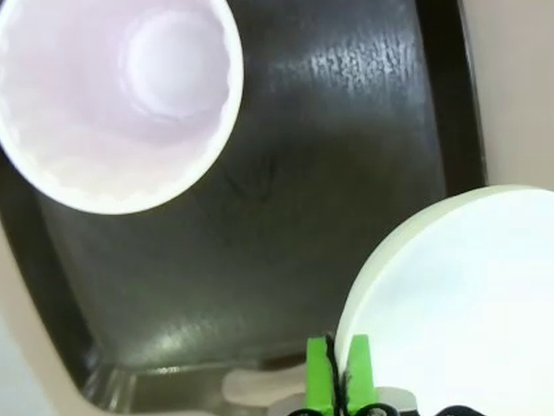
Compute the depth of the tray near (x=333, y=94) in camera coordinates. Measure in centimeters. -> 26.4 centimeters
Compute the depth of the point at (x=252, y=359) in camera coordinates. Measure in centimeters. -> 32.3 centimeters
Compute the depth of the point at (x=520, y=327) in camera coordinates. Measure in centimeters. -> 15.4 centimeters
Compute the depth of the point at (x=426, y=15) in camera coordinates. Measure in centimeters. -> 25.0 centimeters
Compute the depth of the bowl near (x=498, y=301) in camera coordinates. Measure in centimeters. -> 15.1 centimeters
